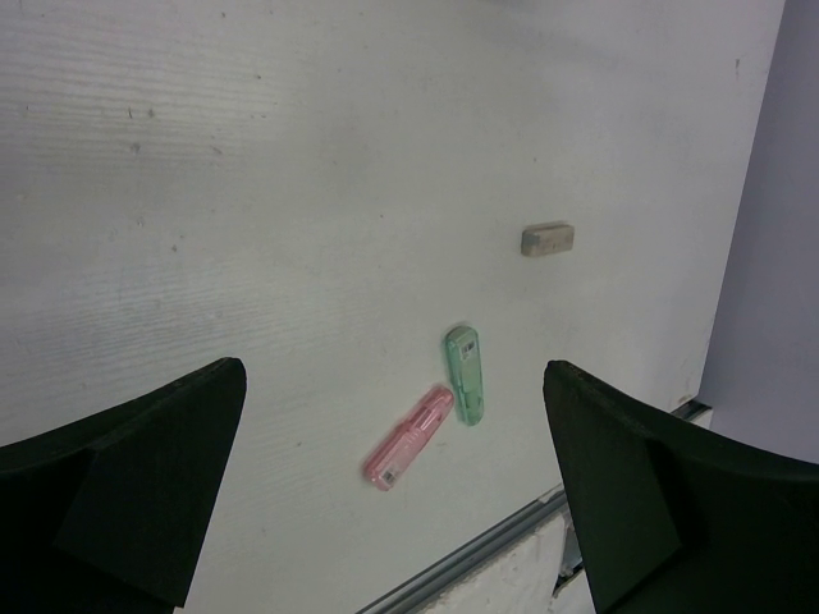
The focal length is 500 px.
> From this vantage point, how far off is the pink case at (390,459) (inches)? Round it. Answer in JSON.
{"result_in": 13}
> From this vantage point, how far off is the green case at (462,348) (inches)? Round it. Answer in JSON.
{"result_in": 14}
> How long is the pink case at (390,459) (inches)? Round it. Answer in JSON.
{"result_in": 3}
